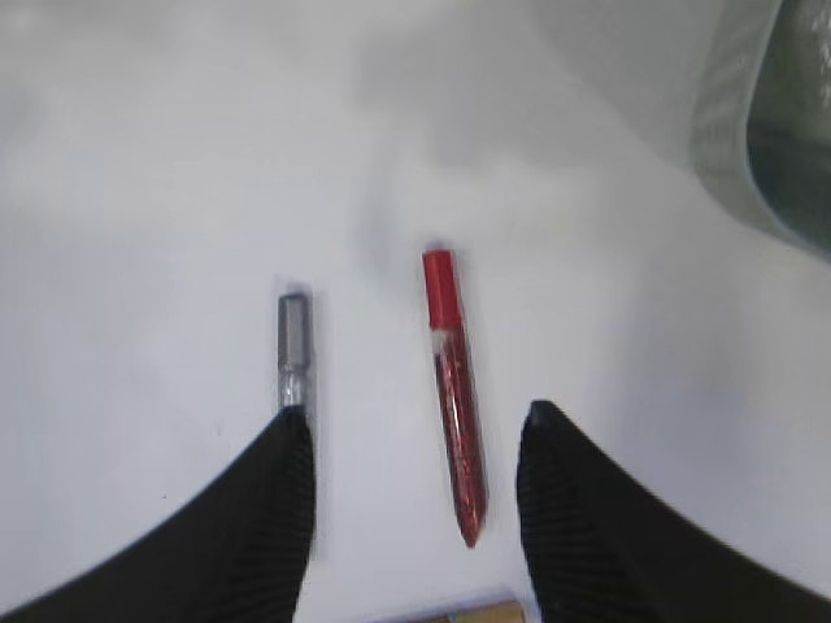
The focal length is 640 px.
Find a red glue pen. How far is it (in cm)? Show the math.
Position in the image: (451, 388)
Endpoints: (436, 250), (477, 540)
Apparent size = √((477 - 436)² + (540 - 250)²) = 293 px
True size ≈ 12.3 cm
Depth = focal length · true size / apparent size = 640 · 12.3 / 293 = 26.9 cm
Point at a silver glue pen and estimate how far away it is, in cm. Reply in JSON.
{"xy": [292, 349], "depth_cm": 26.8}
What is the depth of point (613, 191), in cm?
25.3
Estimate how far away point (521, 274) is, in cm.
26.2
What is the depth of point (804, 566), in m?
0.264
